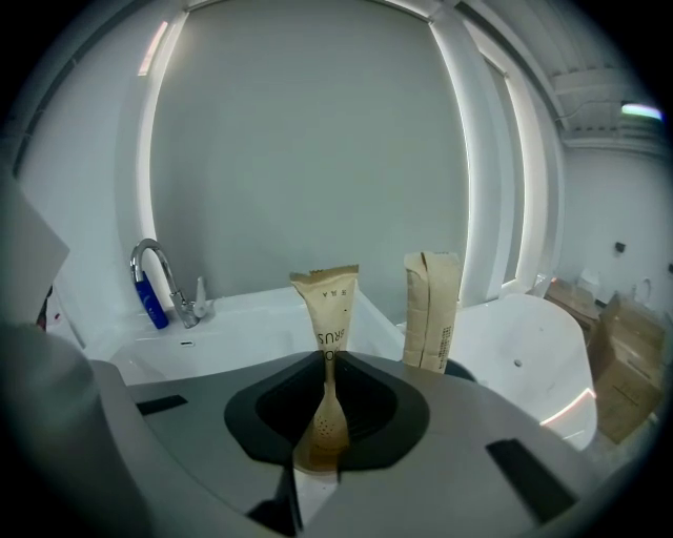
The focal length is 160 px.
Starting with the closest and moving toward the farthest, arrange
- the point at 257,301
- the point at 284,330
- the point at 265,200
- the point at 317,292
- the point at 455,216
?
the point at 317,292 → the point at 284,330 → the point at 257,301 → the point at 265,200 → the point at 455,216

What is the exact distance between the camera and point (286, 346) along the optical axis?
341 mm

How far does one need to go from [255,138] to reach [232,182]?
168 millimetres

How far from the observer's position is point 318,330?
105 millimetres

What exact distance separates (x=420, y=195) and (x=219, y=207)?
0.791 m

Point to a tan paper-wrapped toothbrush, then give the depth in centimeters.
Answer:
[328,306], 10.7 centimeters

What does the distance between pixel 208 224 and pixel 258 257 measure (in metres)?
0.215

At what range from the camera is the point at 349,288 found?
0.111 meters

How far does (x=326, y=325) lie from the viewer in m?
0.105

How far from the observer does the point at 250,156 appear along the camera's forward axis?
42.0 cm

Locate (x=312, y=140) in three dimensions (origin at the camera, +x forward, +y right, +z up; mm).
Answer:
(450, -75, 454)

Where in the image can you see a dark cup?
[463, 371]

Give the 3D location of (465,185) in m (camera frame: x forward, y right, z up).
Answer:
(0.656, 0.711, 0.475)

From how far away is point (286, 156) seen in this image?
449 mm

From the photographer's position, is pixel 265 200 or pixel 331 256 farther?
pixel 331 256

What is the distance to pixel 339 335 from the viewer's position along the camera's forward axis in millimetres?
106

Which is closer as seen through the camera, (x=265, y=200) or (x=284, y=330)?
(x=284, y=330)

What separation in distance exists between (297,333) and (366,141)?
2.249ft

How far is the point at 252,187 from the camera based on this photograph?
17.95 inches
